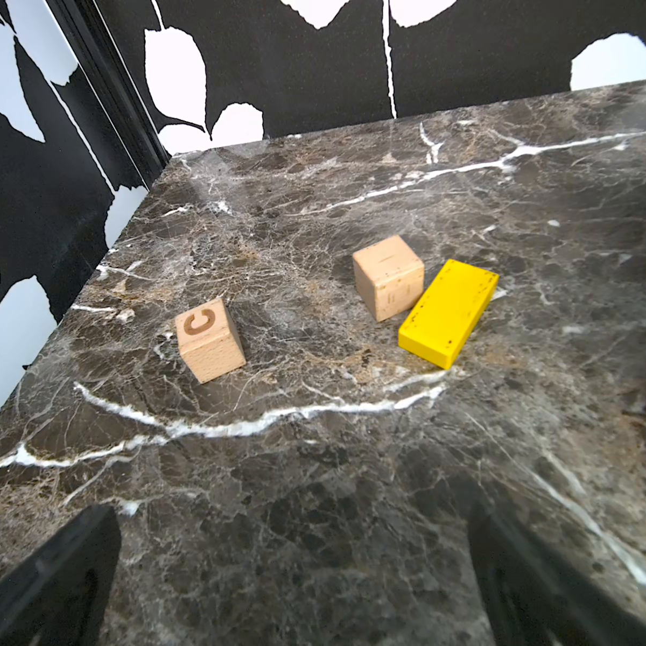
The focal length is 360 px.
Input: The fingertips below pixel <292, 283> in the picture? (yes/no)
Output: Yes.
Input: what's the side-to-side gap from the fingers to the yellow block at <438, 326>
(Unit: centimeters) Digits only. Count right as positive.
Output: +7.5
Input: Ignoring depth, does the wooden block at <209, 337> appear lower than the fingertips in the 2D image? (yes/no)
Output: No.
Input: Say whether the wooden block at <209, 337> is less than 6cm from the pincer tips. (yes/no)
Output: No.
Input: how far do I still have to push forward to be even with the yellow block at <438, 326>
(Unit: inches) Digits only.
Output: 3.9
